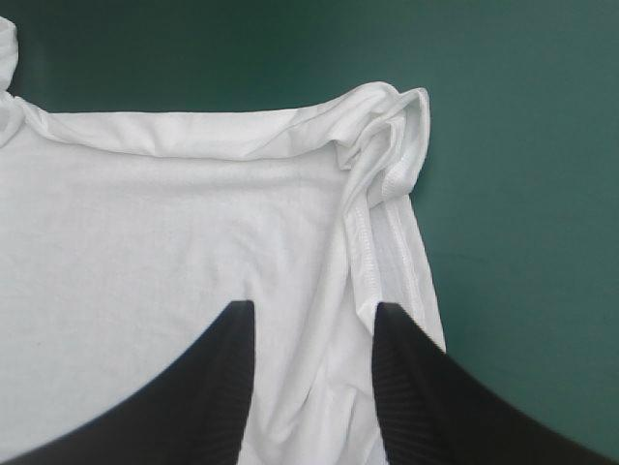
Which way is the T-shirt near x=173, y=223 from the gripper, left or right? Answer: left
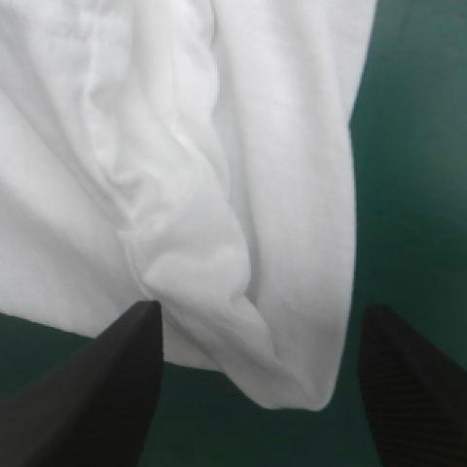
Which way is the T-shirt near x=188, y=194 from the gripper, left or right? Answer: left
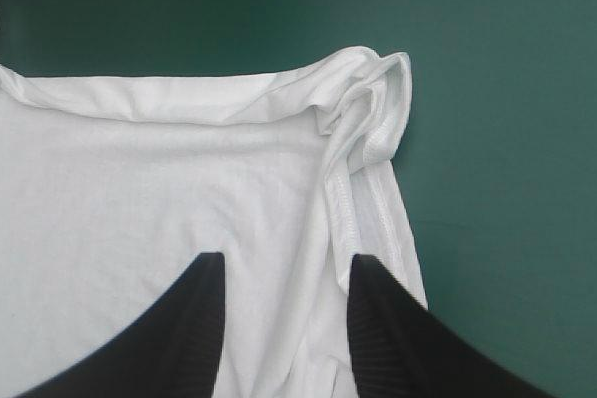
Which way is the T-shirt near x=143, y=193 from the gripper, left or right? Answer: left
